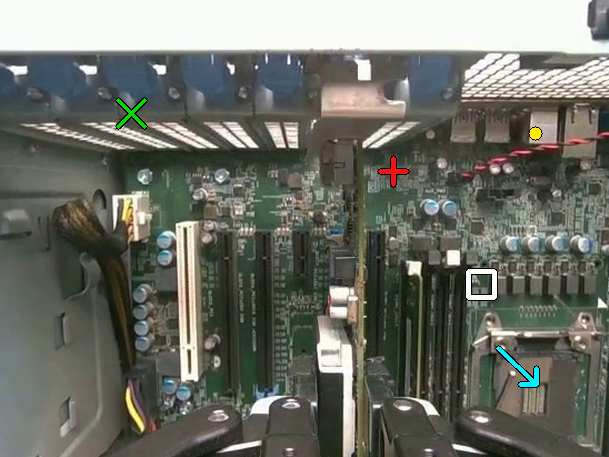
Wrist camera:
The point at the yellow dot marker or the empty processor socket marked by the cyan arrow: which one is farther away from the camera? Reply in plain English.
the empty processor socket marked by the cyan arrow

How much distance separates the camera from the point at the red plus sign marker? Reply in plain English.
Somewhere near 9.5 in.

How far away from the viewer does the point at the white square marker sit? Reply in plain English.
About 9.7 in.

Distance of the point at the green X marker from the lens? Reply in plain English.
I'd say 5.2 in.

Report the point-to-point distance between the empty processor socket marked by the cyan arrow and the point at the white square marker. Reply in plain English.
About 2.7 in apart.

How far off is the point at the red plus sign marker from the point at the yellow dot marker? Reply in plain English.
Around 2.8 in.

